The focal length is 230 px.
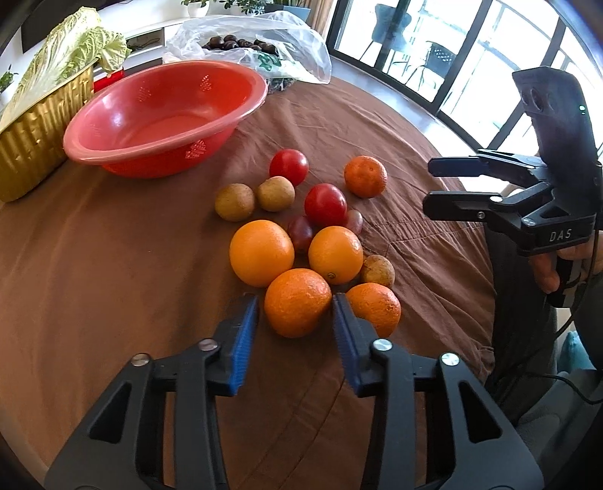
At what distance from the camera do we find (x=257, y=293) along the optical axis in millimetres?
138

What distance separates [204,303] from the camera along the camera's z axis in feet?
0.421

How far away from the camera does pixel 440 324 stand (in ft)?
0.479

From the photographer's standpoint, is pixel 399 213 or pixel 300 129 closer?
pixel 399 213

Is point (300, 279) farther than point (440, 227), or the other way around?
point (440, 227)

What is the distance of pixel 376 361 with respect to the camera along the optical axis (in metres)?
0.070

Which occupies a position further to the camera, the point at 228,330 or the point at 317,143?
the point at 317,143

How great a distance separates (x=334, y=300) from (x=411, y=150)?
0.843ft

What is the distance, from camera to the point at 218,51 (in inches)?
8.09

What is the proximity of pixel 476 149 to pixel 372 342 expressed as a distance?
229.8cm

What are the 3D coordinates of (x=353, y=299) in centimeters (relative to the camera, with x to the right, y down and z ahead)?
(3.3, 3.2, 12.3)

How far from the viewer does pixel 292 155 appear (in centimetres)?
17.0

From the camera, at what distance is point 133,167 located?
0.430 feet

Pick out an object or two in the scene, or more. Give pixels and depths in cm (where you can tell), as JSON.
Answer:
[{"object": "gold foil tray", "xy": [34, 136]}, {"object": "empty red colander bowl", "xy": [166, 113], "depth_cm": 21.3}, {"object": "cabbage", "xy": [72, 49]}]

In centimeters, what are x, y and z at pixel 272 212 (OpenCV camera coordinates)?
(-1.6, -2.2, 17.1)

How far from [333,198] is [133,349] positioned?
0.538 feet

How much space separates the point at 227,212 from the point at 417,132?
332 millimetres

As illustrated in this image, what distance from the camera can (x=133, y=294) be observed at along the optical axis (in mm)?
120
